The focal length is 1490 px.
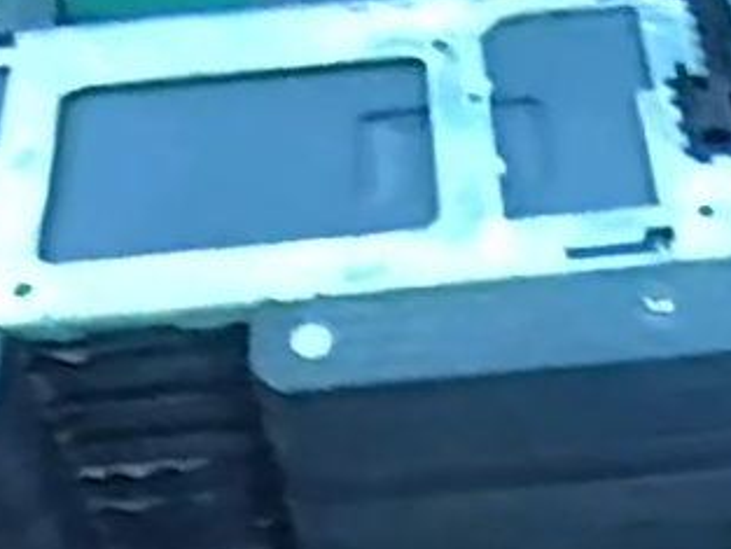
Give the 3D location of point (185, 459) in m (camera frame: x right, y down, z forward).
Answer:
(-0.033, 0.034, 0.278)

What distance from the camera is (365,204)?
27.2 centimetres

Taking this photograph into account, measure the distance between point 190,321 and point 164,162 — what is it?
4.3 cm

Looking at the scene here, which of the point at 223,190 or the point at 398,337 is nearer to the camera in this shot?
the point at 398,337

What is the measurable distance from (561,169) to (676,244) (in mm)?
29

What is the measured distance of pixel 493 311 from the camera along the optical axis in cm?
23.7

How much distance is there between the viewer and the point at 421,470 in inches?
9.82

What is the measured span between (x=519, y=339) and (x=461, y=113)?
57 millimetres

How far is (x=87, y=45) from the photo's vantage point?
0.963ft

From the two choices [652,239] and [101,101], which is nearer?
[652,239]

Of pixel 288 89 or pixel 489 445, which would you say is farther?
pixel 288 89

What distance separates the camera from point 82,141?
10.99 inches

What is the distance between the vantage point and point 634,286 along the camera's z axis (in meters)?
0.237

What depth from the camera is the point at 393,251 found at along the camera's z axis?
24.7 centimetres

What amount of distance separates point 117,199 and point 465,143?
64 millimetres

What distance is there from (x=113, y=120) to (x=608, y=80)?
3.66 inches

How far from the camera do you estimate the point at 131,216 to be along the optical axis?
270 mm

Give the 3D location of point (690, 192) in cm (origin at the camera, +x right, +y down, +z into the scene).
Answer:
(5.6, -1.4, 25.3)

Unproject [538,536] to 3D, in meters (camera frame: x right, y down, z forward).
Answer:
(0.030, 0.045, 0.259)

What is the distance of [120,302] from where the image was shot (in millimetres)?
248
